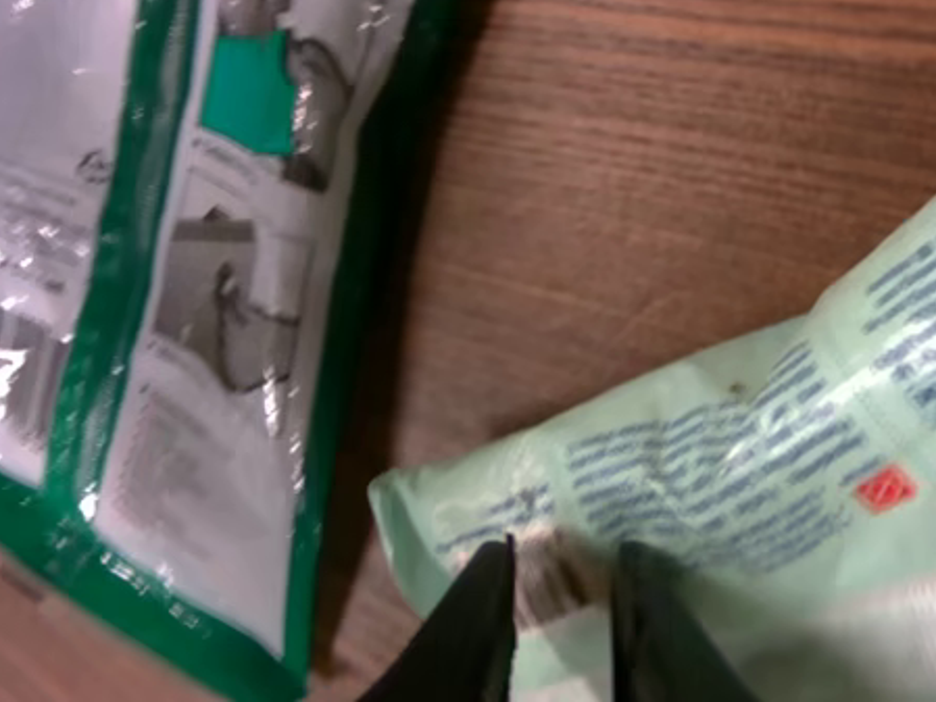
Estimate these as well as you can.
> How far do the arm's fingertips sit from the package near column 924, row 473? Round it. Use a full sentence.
The package near column 924, row 473 lies roughly 5 centimetres from the fingertips.
